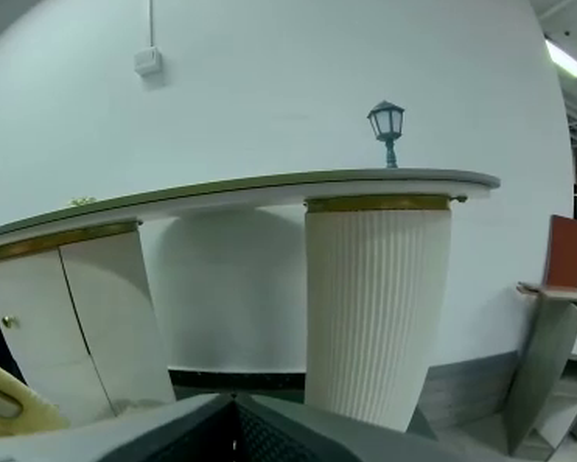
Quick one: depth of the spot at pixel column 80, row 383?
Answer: I'd say 28 cm.
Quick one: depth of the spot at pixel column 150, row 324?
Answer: I'd say 49 cm.
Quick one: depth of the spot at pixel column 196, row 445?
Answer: I'd say 6 cm.
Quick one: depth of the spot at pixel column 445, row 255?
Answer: I'd say 38 cm.
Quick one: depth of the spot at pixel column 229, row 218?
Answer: I'd say 77 cm.
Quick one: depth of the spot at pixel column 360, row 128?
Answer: I'd say 77 cm.
